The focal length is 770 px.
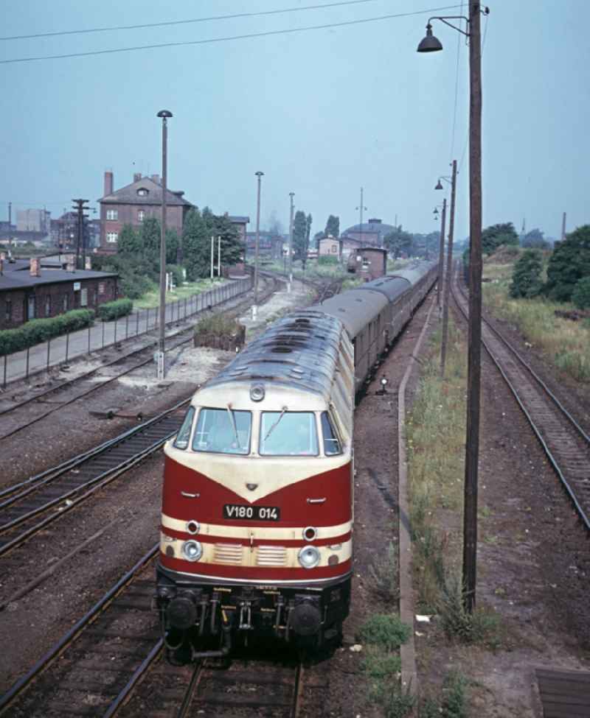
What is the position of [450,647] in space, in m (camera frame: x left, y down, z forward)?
(-2.02, 3.75, 10.05)

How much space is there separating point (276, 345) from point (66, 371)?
64.4ft

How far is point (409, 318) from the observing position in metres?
46.9

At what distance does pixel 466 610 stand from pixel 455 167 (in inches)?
1080

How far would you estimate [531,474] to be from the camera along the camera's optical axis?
1802cm

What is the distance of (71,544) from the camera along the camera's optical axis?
1327 cm

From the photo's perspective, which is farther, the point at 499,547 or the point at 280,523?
the point at 499,547

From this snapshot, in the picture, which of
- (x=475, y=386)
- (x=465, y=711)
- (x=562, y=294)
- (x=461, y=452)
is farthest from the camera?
(x=562, y=294)

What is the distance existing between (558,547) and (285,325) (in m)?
6.75

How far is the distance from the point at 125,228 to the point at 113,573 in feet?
219

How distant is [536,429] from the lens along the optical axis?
71.3 ft

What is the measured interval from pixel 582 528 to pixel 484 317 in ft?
133

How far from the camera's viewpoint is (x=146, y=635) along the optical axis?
10.0 m

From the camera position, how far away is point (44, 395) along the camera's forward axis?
25.6 metres

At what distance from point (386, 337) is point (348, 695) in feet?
77.6

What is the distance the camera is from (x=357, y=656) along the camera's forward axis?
9.66 m

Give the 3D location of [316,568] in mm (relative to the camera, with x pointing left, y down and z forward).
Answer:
(-245, 2365, 8719)

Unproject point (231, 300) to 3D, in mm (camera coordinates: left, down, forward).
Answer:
(5036, -4712, 61875)

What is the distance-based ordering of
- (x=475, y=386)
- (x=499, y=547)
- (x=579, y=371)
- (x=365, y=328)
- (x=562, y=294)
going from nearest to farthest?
(x=475, y=386) → (x=499, y=547) → (x=365, y=328) → (x=579, y=371) → (x=562, y=294)

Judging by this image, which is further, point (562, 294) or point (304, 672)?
point (562, 294)

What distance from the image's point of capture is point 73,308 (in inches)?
1709

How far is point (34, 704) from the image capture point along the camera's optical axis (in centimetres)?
834

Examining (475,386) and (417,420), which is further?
(417,420)
